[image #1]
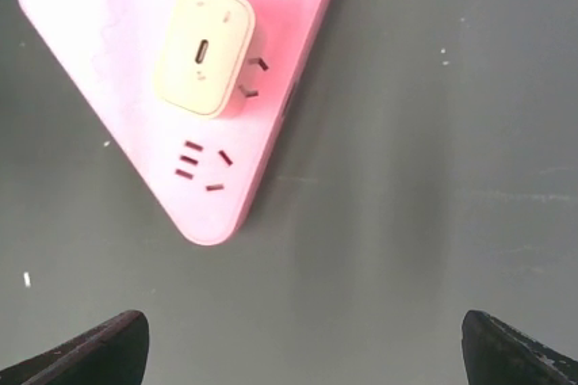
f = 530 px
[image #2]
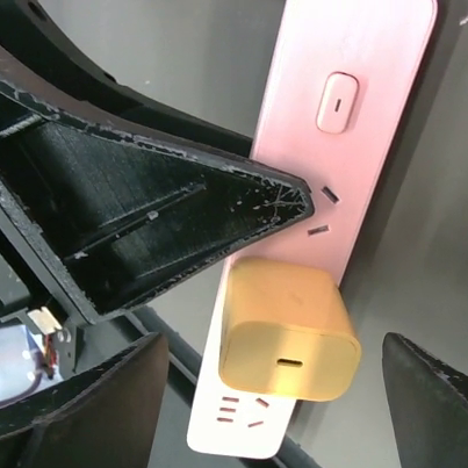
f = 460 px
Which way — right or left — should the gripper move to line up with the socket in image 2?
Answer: Right.
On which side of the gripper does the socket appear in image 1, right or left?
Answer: Left.
